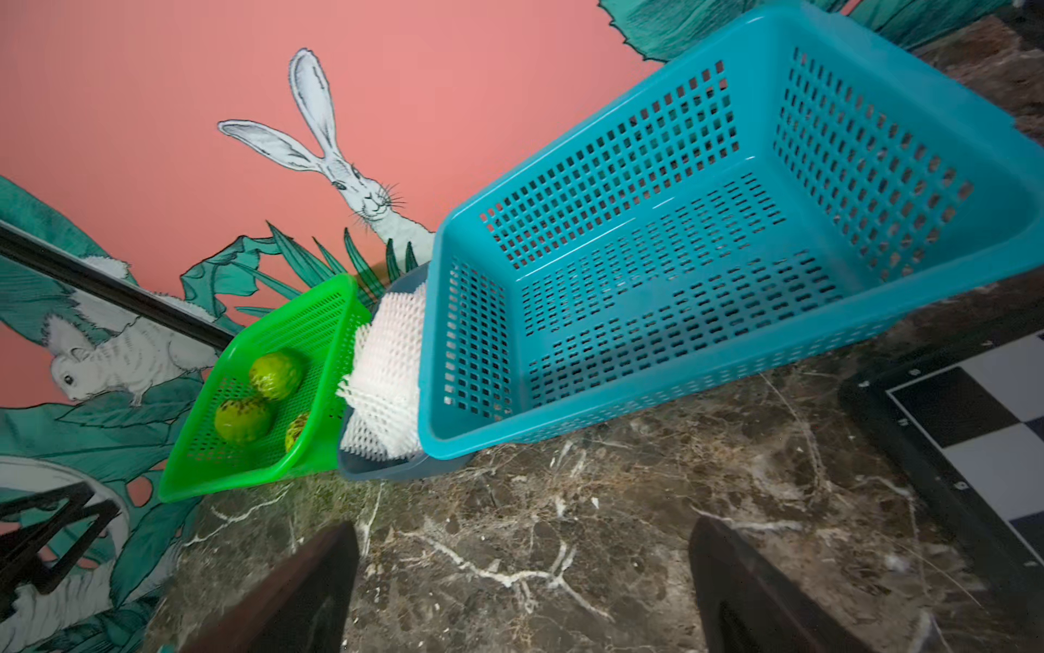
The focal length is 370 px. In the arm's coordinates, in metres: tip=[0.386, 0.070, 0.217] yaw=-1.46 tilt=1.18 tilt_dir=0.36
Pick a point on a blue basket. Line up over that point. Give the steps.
Blue basket: at (799, 189)
Going straight down, the gripper lands at: (682, 601)
Offset right in the picture ≈ 0.166 m
Offset up in the picture ≈ 0.261 m
Picture right, in the arm's axes = (cos(yaw), sin(yaw)) = (cos(-1.46), sin(-1.46)) = (0.111, -0.994)
Picture up, in the arm's axes = (-sin(yaw), cos(yaw)) = (0.994, 0.111)
Move = offset right × picture right + offset up × picture up = 0.166 × (0.111, -0.994) + 0.261 × (0.994, 0.111) = (0.278, -0.136) m
Target = tip + move = (0.386, 0.070) + (0.278, -0.136) = (0.664, -0.066) m
Length of the move = √(0.278² + (-0.136)²) = 0.309 m
Lined up before the move (within 0.02 m)? 0.309 ≥ 0.02, so no
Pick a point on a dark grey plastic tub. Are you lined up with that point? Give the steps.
Dark grey plastic tub: at (411, 468)
Going straight down, the gripper lands at: (682, 601)
Offset right in the picture ≈ -0.195 m
Offset up in the picture ≈ 0.092 m
Picture right, in the arm's axes = (cos(yaw), sin(yaw)) = (cos(-1.46), sin(-1.46)) = (0.111, -0.994)
Picture up, in the arm's axes = (-sin(yaw), cos(yaw)) = (0.994, 0.111)
Move = offset right × picture right + offset up × picture up = -0.195 × (0.111, -0.994) + 0.092 × (0.994, 0.111) = (0.070, 0.204) m
Target = tip + move = (0.386, 0.070) + (0.070, 0.204) = (0.456, 0.274) m
Length of the move = √(0.070² + 0.204²) = 0.216 m
Lined up (within 0.02 m)? 0.216 ≥ 0.02, so no
